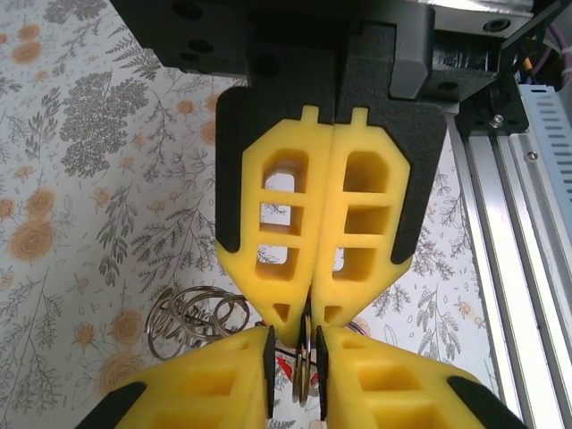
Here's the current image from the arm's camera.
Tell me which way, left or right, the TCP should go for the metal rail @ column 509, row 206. right
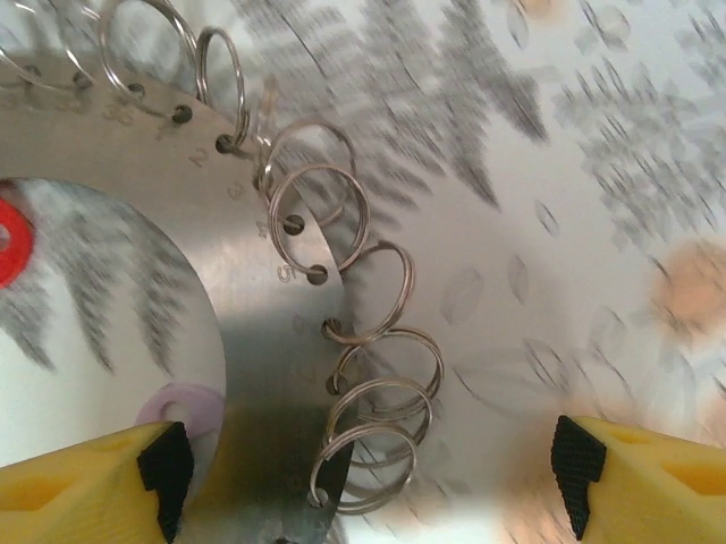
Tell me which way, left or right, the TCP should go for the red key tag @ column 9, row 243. left
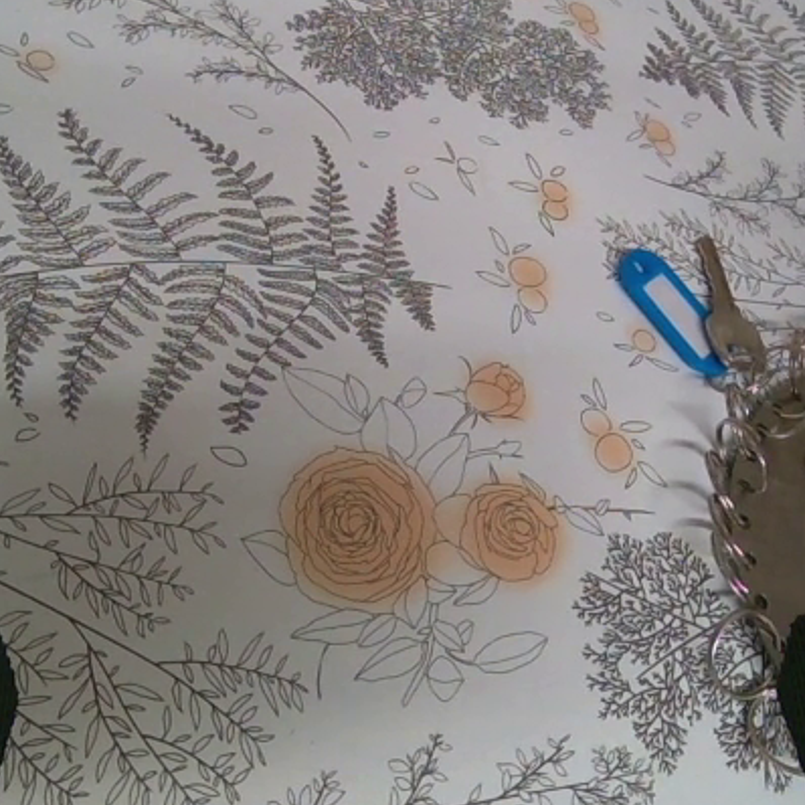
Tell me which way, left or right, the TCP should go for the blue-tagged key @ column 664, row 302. right
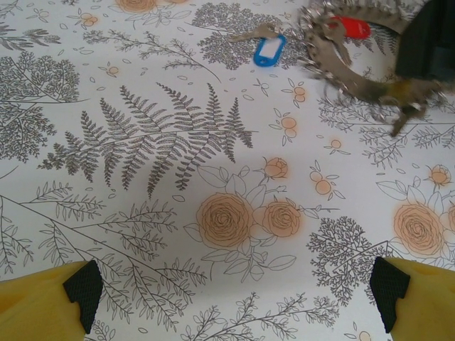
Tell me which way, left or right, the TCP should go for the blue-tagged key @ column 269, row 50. right
